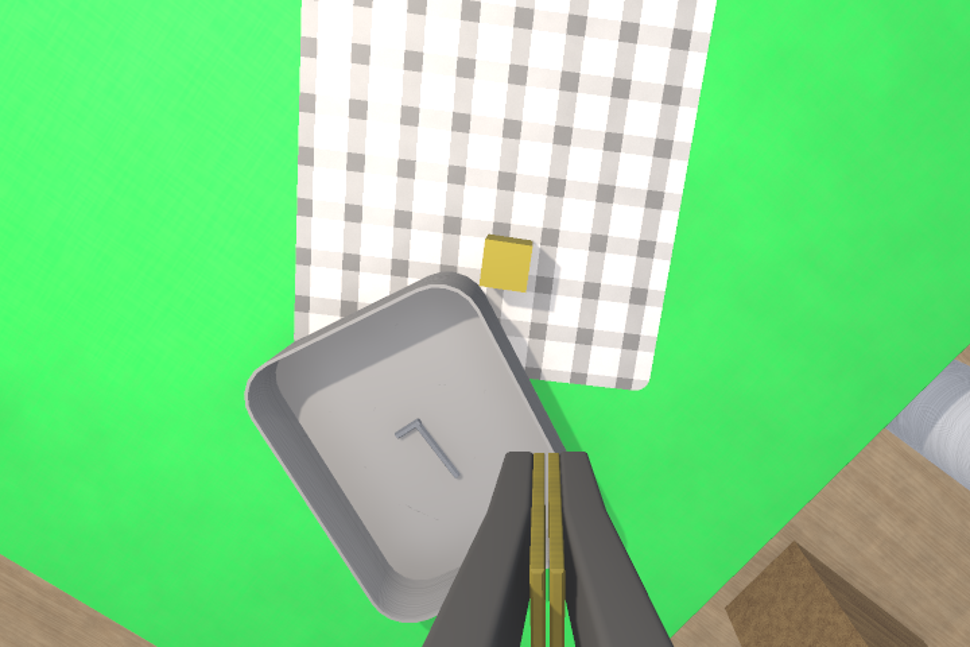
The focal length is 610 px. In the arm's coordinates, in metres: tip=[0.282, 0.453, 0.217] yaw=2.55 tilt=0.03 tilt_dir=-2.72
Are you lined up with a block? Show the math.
Block: at (505, 263)
Spot straight below the gripper: (537, 268)
Offset right in the image ~ -0.020 m
Offset up in the image ~ 0.008 m
Image right, in the arm's axes = (cos(yaw), sin(yaw)) = (cos(2.55), sin(2.55)) = (-0.830, 0.558)
Image up, in the arm's axes = (-sin(yaw), cos(yaw)) = (-0.558, -0.830)
Move = offset right * image right + offset up * image up = -0.020 * (-0.830, 0.558) + 0.008 * (-0.558, -0.830) = (0.012, -0.018) m
Target = tip + move = (0.282, 0.453) + (0.012, -0.018) = (0.294, 0.435) m
Distance to move = sqrt(0.012**2 + (-0.018)**2) = 0.022 m
Lined up (within 0.02 m)? 0.022 >= 0.02, so no
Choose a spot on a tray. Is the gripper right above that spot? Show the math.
Tray: at (385, 476)
Spot straight below the gripper: (537, 268)
Offset right in the image ~ -0.113 m
Offset up in the image ~ -0.153 m
Image right, in the arm's axes = (cos(yaw), sin(yaw)) = (cos(2.55), sin(2.55)) = (-0.830, 0.558)
Image up, in the arm's axes = (-sin(yaw), cos(yaw)) = (-0.558, -0.830)
Move = offset right * image right + offset up * image up = -0.113 * (-0.830, 0.558) + (-0.153) * (-0.558, -0.830) = (0.179, 0.064) m
Target = tip + move = (0.282, 0.453) + (0.179, 0.064) = (0.461, 0.517) m
Distance to move = sqrt(0.179**2 + 0.064**2) = 0.190 m
Lined up (within 0.02 m)? 0.190 >= 0.02, so no
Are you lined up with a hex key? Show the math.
Hex key: at (430, 442)
Spot straight below the gripper: (537, 268)
Offset right in the image ~ -0.078 m
Offset up in the image ~ -0.125 m
Image right, in the arm's axes = (cos(yaw), sin(yaw)) = (cos(2.55), sin(2.55)) = (-0.830, 0.558)
Image up, in the arm's axes = (-sin(yaw), cos(yaw)) = (-0.558, -0.830)
Move = offset right * image right + offset up * image up = -0.078 * (-0.830, 0.558) + (-0.125) * (-0.558, -0.830) = (0.134, 0.060) m
Target = tip + move = (0.282, 0.453) + (0.134, 0.060) = (0.416, 0.513) m
Distance to move = sqrt(0.134**2 + 0.060**2) = 0.147 m
Lined up (within 0.02 m)? 0.147 >= 0.02, so no
